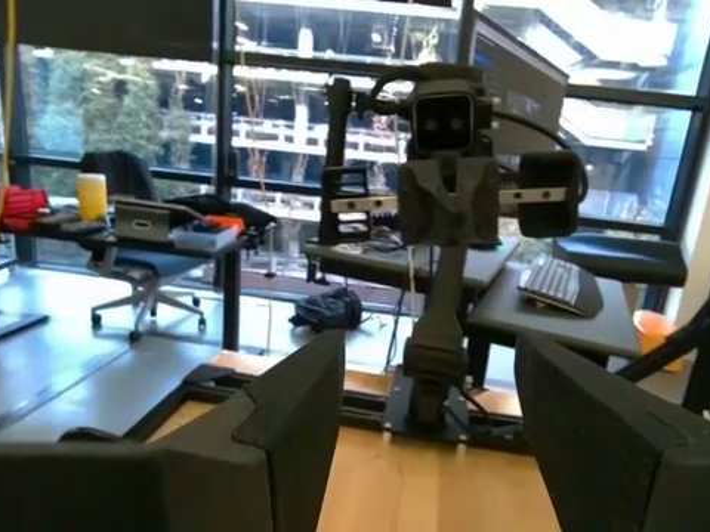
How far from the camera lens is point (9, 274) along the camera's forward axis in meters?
3.621

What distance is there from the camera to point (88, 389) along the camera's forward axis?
228.8 centimetres

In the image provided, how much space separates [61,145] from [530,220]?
4.178 m

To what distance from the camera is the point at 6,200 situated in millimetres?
2104

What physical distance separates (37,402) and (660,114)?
150.40 inches

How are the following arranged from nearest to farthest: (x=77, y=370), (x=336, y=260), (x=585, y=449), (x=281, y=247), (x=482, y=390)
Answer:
(x=585, y=449)
(x=482, y=390)
(x=336, y=260)
(x=77, y=370)
(x=281, y=247)

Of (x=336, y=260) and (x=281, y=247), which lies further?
(x=281, y=247)

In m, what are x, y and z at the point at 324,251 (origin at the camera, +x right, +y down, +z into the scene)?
(-0.072, -0.034, 1.170)

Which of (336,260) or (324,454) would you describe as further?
(336,260)

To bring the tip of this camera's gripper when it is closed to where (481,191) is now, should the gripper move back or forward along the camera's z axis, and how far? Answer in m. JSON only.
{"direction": "forward", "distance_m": 0.240}

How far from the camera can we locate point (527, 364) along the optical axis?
0.303 feet

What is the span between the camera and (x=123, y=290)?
3457 millimetres

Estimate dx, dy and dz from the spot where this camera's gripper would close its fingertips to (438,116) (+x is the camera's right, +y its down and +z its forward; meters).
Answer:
(0.049, -0.138, 0.266)

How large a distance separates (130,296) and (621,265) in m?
2.940

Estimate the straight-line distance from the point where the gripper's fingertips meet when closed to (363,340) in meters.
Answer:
2.854

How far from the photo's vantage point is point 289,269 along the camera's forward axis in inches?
142.48

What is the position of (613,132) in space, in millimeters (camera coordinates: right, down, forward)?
(1717, -891, 3064)

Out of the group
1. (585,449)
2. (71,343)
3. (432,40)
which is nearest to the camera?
(585,449)

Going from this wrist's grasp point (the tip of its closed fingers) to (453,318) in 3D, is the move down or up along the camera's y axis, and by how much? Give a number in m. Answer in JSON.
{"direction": "down", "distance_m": 0.054}

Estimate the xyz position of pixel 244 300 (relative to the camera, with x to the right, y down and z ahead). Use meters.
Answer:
(-0.757, 0.241, 3.372)

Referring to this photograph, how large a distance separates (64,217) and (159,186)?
152.2cm

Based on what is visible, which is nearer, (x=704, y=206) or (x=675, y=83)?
(x=704, y=206)

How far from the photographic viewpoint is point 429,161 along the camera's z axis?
363 millimetres

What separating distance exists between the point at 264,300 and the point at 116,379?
3.807 feet

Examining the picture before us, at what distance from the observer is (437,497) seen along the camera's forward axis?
1.896 feet

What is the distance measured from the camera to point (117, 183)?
2925 millimetres

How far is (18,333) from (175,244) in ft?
4.996
